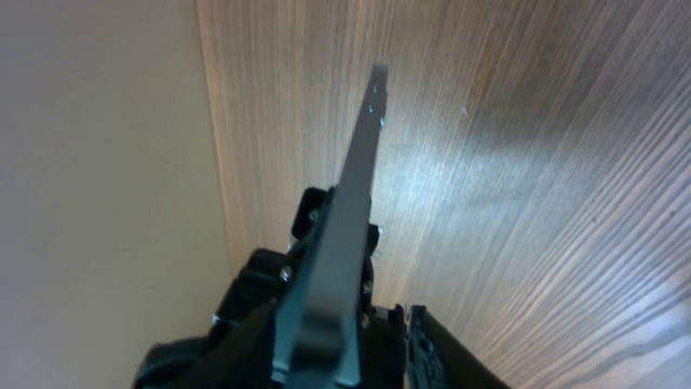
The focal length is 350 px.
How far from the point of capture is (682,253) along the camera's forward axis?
30.2cm

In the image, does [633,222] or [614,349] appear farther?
[614,349]

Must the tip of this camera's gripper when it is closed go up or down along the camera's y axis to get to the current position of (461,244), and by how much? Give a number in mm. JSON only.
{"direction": "down", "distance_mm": 27}

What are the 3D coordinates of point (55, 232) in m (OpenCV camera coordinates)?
(-0.359, 0.049, 0.434)

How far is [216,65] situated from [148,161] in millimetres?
172

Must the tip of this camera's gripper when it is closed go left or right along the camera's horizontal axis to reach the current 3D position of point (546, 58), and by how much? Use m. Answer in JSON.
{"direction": "right", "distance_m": 0.169}

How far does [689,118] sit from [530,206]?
0.14 metres

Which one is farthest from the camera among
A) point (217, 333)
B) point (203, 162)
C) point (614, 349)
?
point (203, 162)

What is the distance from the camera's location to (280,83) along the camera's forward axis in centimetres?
46.0

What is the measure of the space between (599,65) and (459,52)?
0.11 meters

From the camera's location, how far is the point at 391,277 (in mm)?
524

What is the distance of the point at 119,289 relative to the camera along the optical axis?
55.4 cm

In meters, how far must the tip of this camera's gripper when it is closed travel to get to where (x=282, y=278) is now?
0.09

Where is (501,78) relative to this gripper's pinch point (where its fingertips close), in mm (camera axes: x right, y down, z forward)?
(143, -138, 218)

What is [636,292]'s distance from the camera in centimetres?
33.9

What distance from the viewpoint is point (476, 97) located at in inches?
13.10

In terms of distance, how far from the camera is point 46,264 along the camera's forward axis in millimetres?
441

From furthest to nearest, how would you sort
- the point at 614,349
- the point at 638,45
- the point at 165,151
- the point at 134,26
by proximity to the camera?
1. the point at 165,151
2. the point at 134,26
3. the point at 614,349
4. the point at 638,45

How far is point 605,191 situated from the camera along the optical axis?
311 mm

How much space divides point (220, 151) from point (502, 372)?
55.8 centimetres

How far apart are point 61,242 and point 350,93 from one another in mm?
413

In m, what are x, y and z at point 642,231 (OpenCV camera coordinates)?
(0.269, 0.034, 0.310)

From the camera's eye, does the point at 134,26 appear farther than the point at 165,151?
No

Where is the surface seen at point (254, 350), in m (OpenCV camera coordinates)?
(-0.018, 0.033, 0.073)

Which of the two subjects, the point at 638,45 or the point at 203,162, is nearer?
the point at 638,45

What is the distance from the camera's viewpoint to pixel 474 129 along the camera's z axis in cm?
34.9

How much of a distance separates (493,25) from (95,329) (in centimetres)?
67.6
